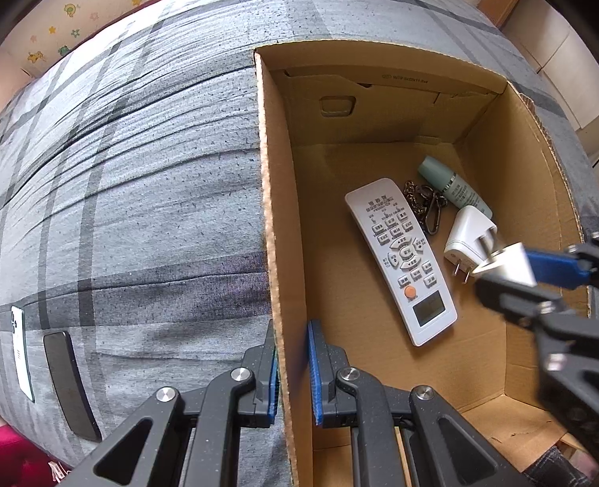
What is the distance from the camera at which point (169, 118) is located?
0.246 metres

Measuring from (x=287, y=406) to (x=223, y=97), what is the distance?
1.001 ft

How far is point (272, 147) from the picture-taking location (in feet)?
0.347

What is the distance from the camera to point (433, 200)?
0.200 meters

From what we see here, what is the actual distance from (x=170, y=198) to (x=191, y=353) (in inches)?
5.91

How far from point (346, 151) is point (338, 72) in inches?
3.41

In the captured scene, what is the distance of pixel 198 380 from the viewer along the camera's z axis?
174 millimetres

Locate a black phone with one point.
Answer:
[69,382]

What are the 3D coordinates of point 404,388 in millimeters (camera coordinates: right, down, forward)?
(92, 123, 168)

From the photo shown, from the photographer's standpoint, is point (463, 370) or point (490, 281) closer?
point (490, 281)

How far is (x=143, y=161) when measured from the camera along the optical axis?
23.1 cm

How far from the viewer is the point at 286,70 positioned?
139mm

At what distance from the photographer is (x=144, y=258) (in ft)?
0.666

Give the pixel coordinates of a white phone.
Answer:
[19, 347]

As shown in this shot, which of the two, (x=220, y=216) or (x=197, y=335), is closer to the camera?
(x=197, y=335)

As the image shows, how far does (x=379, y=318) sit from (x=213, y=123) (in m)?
0.258

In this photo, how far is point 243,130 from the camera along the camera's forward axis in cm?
23.2

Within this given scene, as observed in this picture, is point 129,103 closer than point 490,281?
No

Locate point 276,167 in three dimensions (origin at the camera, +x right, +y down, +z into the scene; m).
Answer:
(-0.010, -0.035, 0.107)
